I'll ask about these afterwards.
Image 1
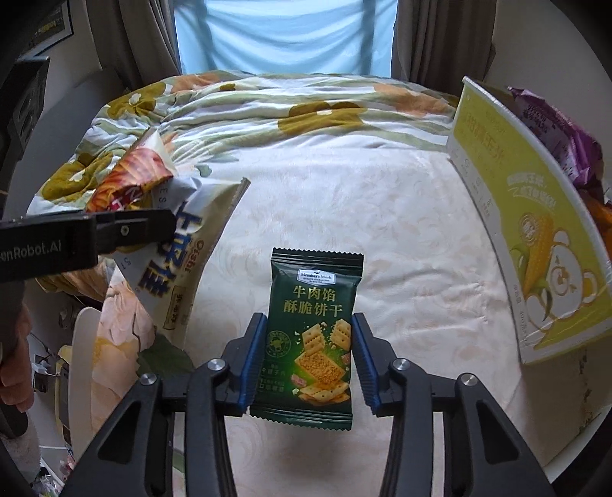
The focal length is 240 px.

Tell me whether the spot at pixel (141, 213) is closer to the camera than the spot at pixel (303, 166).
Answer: yes
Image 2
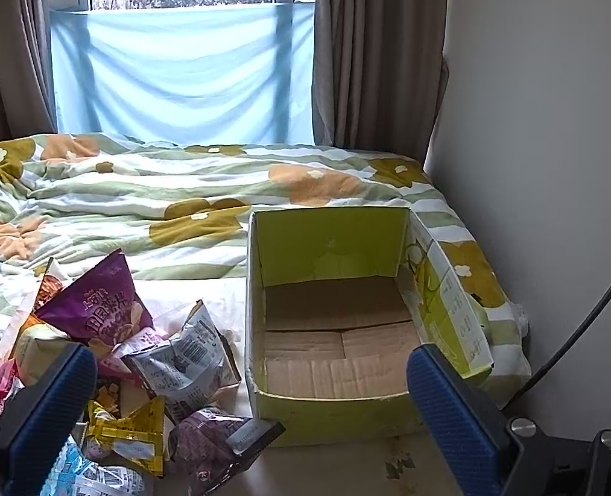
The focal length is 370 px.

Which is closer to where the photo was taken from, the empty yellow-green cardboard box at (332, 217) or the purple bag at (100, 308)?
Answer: the purple bag
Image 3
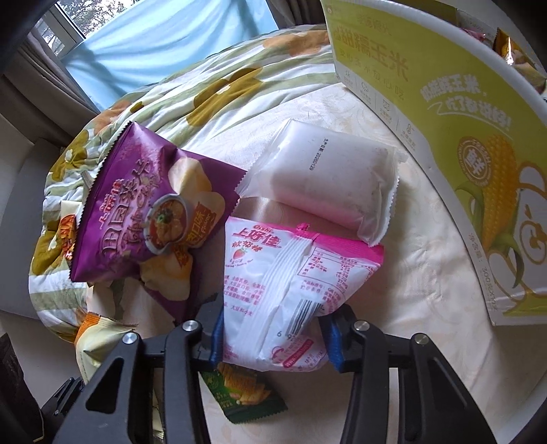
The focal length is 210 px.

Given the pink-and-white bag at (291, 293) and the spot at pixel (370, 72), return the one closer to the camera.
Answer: the pink-and-white bag at (291, 293)
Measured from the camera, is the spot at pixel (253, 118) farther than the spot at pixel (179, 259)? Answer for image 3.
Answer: yes
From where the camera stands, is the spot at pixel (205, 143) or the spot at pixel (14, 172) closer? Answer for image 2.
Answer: the spot at pixel (14, 172)
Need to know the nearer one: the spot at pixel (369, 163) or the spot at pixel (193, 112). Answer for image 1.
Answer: the spot at pixel (369, 163)
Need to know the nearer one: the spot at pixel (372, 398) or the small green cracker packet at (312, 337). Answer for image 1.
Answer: the spot at pixel (372, 398)
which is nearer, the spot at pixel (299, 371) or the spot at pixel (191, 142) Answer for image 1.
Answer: the spot at pixel (299, 371)
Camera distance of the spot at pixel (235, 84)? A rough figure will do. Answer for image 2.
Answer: 60 inches
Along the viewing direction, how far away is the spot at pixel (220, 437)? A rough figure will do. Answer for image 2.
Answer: 12 inches
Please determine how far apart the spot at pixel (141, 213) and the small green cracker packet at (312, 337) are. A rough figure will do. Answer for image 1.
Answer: 4 inches
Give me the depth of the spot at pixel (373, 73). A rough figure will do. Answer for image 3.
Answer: 5 inches
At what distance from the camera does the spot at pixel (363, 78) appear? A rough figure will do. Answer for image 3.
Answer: 5 inches
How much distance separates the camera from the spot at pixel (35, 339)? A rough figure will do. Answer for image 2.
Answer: 14 inches
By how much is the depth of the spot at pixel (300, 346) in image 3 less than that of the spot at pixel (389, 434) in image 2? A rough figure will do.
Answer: 12 inches
